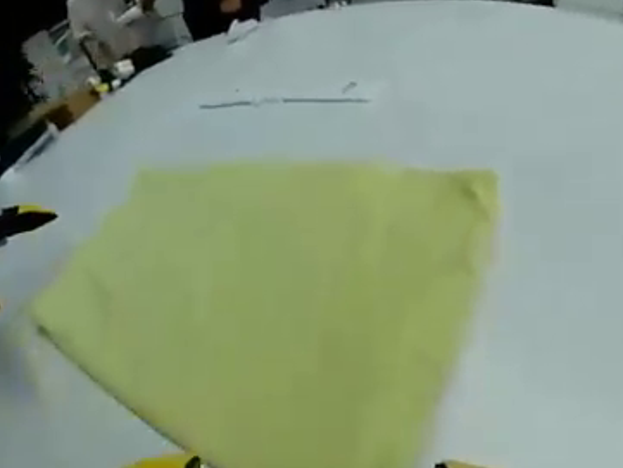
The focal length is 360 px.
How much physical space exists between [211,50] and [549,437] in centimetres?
109.1

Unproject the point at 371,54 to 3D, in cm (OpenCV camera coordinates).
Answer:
(8.6, -26.5, 48.6)

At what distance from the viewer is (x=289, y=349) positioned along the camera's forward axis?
0.602 ft

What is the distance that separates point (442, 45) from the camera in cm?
45.3

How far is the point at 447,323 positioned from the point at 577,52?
0.48 m

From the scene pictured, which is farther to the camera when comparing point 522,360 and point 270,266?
point 270,266

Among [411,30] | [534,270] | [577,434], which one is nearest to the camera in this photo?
[577,434]

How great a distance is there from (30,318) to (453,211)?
412 millimetres

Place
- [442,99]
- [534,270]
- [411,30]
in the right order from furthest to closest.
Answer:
1. [411,30]
2. [442,99]
3. [534,270]

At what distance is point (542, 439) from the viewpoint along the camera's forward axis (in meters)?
0.12

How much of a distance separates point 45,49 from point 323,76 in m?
5.65

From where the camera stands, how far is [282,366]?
0.583 feet

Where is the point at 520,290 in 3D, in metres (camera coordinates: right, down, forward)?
(0.111, 0.026, 0.170)

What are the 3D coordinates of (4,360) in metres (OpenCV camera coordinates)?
(-0.331, 0.118, 0.272)

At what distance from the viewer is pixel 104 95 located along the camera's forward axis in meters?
1.21

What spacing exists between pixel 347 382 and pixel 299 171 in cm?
18.5

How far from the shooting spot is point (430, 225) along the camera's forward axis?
8.37 inches

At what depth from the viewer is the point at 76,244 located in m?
0.37

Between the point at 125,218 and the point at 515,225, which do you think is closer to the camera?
the point at 515,225

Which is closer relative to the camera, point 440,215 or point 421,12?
point 440,215

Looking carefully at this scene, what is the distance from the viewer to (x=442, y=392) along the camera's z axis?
146 millimetres

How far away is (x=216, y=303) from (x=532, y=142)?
0.27m

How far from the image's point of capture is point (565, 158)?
0.23 m
